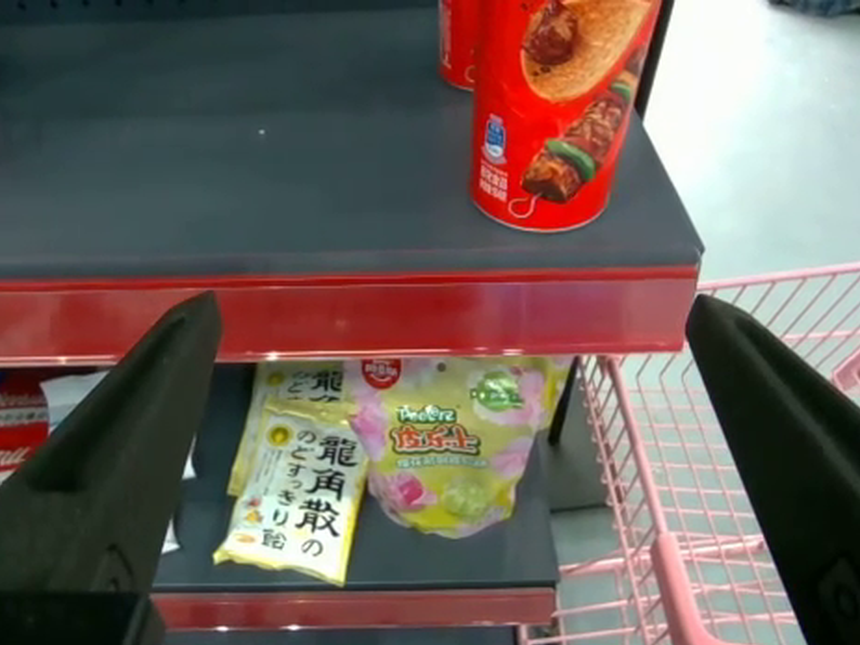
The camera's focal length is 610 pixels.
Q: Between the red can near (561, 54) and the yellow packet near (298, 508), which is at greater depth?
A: The yellow packet
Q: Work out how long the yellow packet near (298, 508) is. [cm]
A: Approximately 18.2 centimetres
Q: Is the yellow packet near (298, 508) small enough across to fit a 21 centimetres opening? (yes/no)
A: Yes
